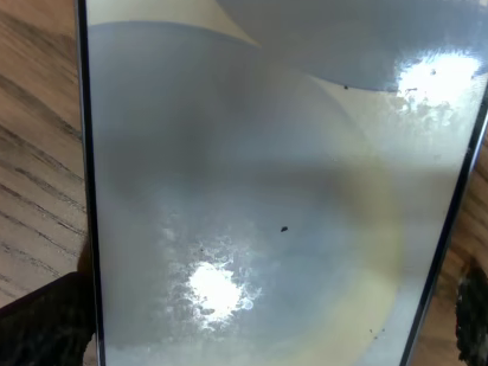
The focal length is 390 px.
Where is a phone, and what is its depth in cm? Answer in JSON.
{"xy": [293, 63], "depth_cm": 7.0}
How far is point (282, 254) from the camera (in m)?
0.085
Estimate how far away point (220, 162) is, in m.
0.078
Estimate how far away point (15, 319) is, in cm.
7.0
